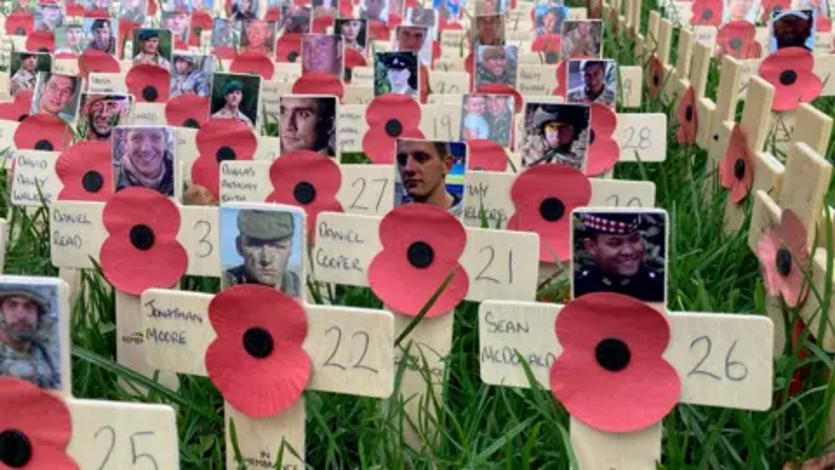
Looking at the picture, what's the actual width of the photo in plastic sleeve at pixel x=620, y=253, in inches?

About 1.1 in, judging by the image.

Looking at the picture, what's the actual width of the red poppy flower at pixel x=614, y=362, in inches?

About 1.4 in, judging by the image.

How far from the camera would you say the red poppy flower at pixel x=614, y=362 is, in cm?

Roughly 50.9 cm.

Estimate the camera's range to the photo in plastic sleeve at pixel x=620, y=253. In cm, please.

50.0 cm from the camera.

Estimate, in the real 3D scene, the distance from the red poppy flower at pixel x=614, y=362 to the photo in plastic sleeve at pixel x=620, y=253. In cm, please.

3.3 cm

